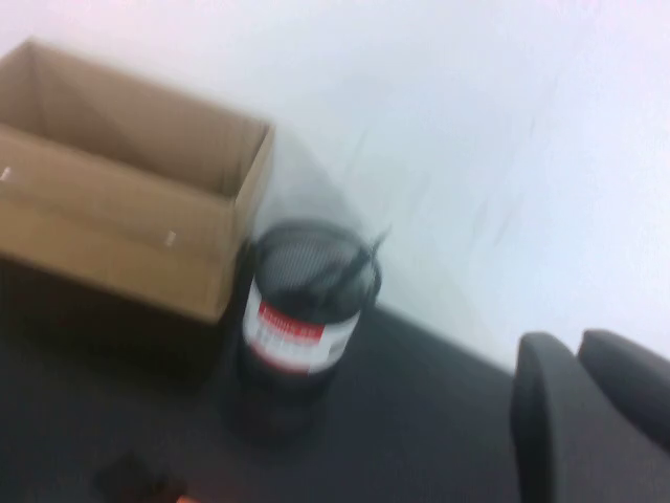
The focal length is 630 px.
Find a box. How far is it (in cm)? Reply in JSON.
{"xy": [133, 178], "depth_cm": 41.3}
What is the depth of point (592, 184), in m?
0.448
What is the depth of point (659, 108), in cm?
40.0
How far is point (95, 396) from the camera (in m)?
0.439
